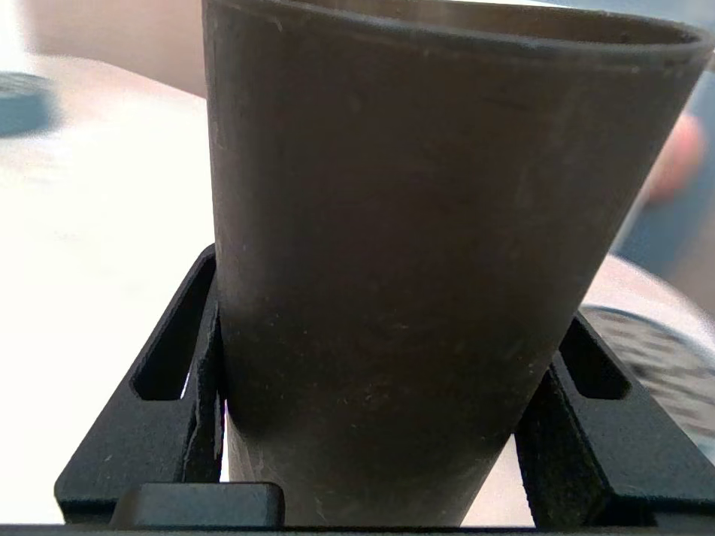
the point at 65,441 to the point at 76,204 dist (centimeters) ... 32
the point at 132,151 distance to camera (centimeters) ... 65
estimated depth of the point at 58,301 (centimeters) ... 38
